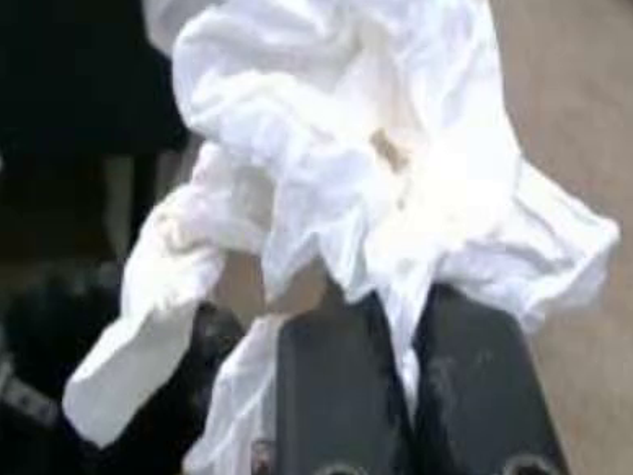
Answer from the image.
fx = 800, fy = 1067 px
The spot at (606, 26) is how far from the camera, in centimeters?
The spot at (606, 26) has a depth from the camera of 183.8 cm.

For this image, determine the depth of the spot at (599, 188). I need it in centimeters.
Relative to the camera, the spot at (599, 188) sits at a depth of 131.8 cm.

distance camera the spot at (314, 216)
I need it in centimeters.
In this image, the depth of the spot at (314, 216) is roughly 13.0 cm.

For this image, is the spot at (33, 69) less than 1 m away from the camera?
Yes

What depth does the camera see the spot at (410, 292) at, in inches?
The depth of the spot at (410, 292) is 4.7 in.

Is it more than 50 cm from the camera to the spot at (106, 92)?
Yes

